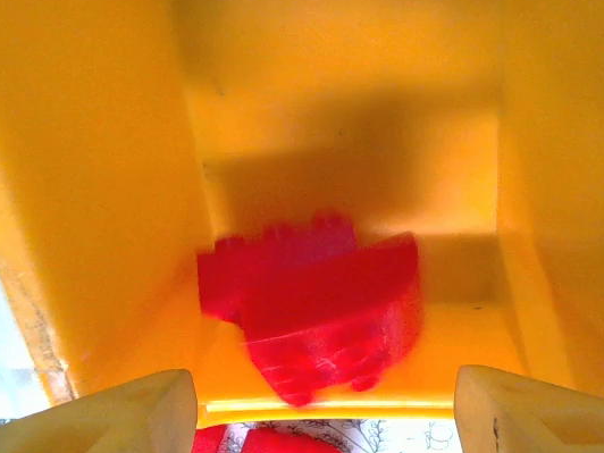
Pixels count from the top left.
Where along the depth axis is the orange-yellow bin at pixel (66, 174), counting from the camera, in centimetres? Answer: It's 9.1 centimetres away.
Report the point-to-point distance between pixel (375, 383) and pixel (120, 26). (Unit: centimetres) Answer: roughly 11.4 centimetres
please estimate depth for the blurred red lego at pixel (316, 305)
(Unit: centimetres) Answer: The blurred red lego at pixel (316, 305) sits about 10.9 centimetres away.
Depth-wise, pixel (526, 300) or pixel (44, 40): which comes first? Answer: Pixel (44, 40) is nearer.
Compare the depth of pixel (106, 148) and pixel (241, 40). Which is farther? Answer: Pixel (241, 40), it's more distant.
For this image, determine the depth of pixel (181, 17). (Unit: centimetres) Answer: I'd say 13.5 centimetres.
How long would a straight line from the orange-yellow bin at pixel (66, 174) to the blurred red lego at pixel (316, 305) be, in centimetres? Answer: Around 6.2 centimetres, point to point.
